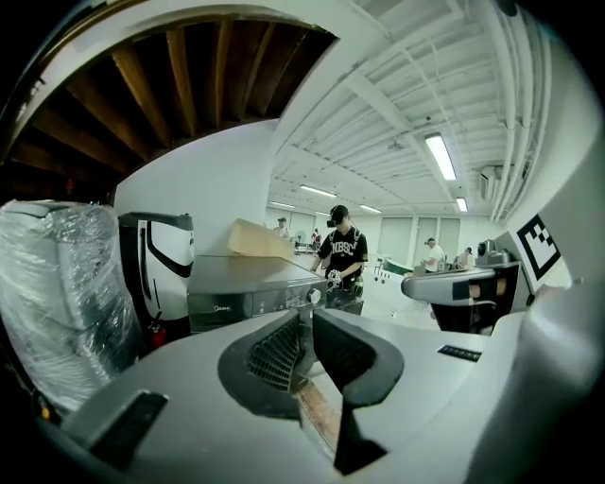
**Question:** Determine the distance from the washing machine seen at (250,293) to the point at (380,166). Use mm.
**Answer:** about 3181mm

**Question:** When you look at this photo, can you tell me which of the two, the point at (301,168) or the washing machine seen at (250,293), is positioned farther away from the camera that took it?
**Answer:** the point at (301,168)

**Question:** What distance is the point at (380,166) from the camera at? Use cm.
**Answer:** about 250.9cm

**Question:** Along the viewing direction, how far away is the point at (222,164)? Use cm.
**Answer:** about 131.0cm

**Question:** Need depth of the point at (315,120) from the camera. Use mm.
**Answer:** about 1618mm

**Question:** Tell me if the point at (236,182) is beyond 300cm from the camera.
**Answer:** no

